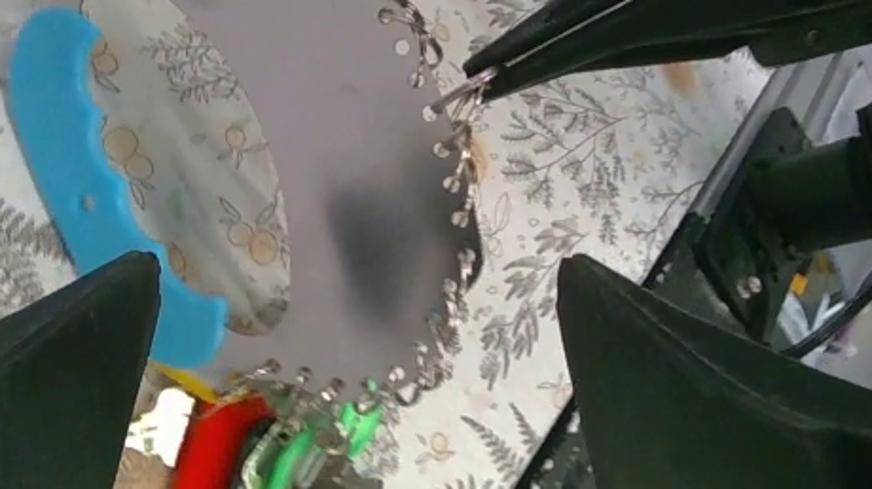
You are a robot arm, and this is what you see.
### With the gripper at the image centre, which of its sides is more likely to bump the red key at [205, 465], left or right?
Left

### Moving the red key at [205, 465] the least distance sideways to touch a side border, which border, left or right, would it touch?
Left

